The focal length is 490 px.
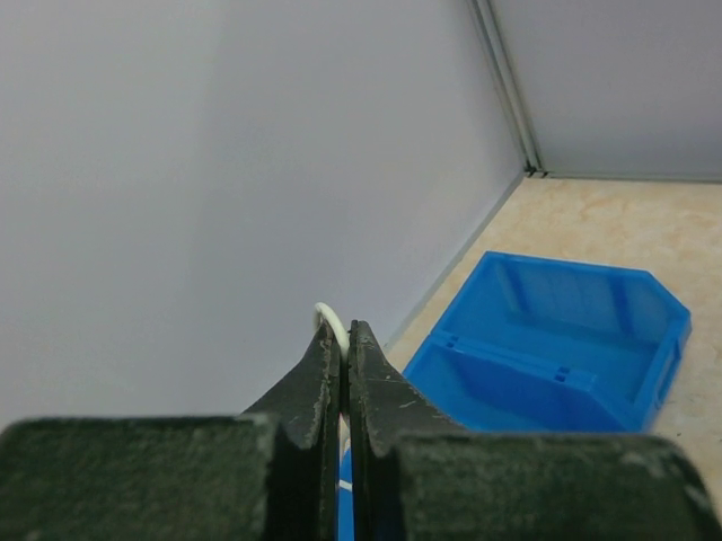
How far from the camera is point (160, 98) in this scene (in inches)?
20.96

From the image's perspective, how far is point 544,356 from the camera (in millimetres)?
646

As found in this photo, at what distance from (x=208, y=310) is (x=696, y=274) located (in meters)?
0.625

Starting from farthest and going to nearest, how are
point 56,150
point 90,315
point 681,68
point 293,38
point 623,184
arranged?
point 623,184, point 681,68, point 293,38, point 90,315, point 56,150

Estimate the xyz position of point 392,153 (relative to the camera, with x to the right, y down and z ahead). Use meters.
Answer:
(0.048, -0.183, 0.765)

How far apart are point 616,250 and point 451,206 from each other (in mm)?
278

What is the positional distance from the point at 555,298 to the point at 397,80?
39.6 cm

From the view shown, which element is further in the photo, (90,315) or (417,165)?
(417,165)

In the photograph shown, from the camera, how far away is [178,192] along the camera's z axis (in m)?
0.564

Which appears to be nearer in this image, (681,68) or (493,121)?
(681,68)

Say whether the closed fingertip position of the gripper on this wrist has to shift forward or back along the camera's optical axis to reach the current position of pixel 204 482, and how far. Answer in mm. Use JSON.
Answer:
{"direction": "back", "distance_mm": 118}

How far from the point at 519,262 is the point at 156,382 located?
0.482 metres

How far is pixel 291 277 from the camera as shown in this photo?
686 mm

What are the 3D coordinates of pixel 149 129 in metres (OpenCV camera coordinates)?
(-0.235, -0.157, 0.531)

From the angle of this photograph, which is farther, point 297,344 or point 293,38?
point 297,344

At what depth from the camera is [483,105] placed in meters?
0.888

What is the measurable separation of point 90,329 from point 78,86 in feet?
0.842

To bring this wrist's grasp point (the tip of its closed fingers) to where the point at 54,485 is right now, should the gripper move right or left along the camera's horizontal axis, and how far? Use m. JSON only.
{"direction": "left", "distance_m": 0.016}

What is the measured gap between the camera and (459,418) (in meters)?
0.636

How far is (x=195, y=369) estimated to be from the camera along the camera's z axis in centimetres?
61.6

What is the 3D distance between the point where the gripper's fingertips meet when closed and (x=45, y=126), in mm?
472

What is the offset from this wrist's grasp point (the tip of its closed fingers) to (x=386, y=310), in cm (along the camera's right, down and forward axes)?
(4.6, 4.8, 66.8)

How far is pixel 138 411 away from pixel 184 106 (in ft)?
1.201

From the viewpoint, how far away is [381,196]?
2.521 feet

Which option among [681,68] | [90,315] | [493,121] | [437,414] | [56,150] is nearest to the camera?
[437,414]

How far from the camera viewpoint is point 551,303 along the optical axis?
654mm

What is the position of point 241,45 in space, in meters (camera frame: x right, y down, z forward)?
(-0.144, -0.271, 0.581)
